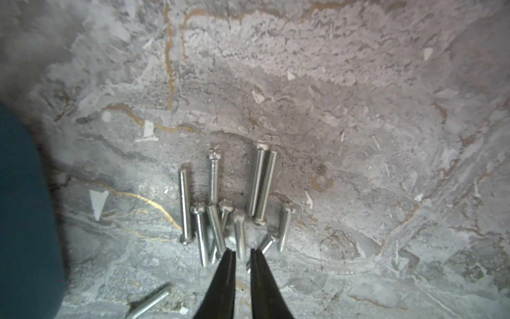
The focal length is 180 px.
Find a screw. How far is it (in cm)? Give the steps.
Position in the image: (259, 219)
Opposite edges: (258, 224), (271, 151)
Size in pixels = √((271 - 258)² + (224 - 151)²) = 74 px
Real size ≈ 4.4 cm
Depth = focal length × real size / size in pixels = 180 × 4.4 / 74 = 10.7 cm
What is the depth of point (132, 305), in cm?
12.4
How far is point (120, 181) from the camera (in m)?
0.099
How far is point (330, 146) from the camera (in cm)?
10.7
